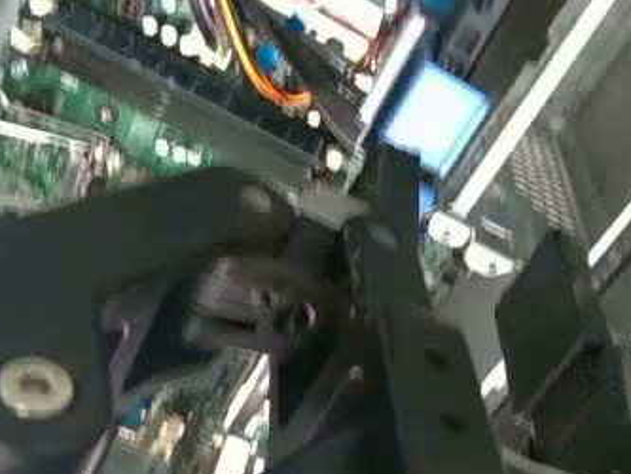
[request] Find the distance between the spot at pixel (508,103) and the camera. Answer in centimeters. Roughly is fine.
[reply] Somewhere near 21 cm.
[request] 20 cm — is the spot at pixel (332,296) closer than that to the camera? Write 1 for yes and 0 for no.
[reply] 1
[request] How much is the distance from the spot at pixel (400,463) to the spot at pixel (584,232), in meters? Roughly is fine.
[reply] ~0.21 m
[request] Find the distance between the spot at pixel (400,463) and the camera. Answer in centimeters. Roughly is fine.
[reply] Depth: 7 cm.
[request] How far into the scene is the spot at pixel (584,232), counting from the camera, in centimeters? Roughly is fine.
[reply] I'd say 27 cm.
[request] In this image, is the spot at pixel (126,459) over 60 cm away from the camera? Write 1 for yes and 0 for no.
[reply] 0
